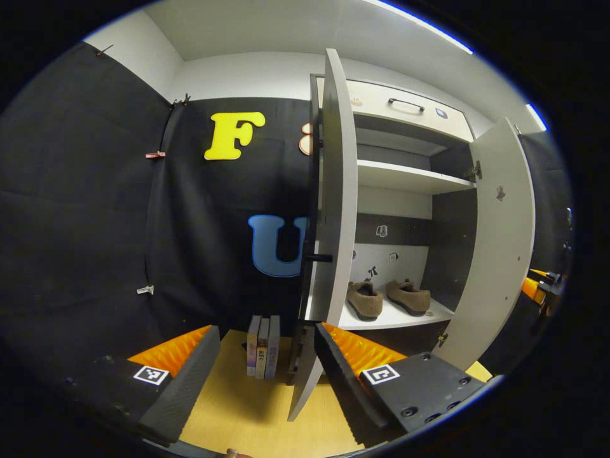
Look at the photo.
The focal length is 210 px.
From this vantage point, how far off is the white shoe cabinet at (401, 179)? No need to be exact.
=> 0.57 m.
